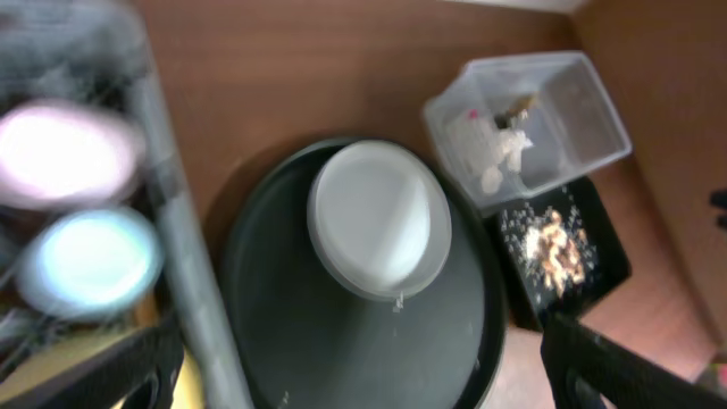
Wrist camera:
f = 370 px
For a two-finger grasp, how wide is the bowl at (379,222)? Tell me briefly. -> The breadth of the bowl at (379,222) is about 18.9 centimeters.
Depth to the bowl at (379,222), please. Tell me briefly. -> Relative to the camera, the bowl at (379,222) sits at a depth of 45.2 centimeters.
